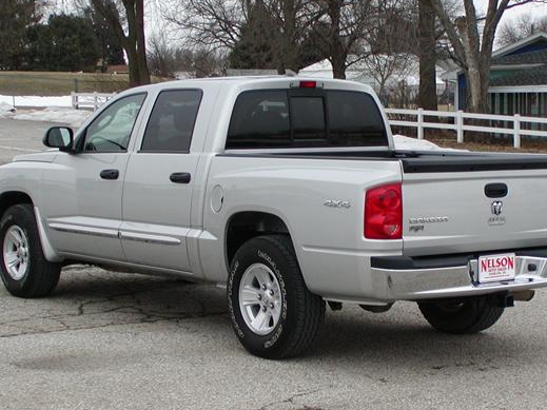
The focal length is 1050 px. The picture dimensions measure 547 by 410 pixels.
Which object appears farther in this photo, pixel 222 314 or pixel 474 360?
pixel 222 314

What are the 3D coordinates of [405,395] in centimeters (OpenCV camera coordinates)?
(78, 112, 616)

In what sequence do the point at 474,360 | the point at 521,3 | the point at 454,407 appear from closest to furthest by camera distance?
the point at 454,407 → the point at 474,360 → the point at 521,3

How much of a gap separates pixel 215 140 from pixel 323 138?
971 mm

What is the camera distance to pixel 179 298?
367 inches

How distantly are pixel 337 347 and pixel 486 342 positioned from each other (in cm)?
113

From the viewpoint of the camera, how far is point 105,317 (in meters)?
8.42

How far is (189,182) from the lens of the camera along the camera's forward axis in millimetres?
7637

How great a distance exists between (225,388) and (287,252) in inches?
41.1

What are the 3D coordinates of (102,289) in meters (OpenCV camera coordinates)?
(-1.58, 0.78, 9.77)

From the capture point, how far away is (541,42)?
4785 cm

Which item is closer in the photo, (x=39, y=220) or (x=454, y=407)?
(x=454, y=407)

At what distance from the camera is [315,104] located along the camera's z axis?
8.17 m

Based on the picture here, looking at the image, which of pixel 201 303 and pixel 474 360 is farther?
pixel 201 303

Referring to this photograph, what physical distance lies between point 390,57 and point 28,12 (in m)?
18.1

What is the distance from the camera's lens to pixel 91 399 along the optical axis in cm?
594

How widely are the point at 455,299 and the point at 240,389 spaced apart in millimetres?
1959

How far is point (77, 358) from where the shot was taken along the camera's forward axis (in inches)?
273

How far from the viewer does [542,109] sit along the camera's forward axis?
37.9 metres

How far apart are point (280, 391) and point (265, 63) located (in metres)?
46.2

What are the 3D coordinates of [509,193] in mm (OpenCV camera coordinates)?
(1518, -75, 6749)

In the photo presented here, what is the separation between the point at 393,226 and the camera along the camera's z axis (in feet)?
20.7

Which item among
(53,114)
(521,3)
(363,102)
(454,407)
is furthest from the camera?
(53,114)
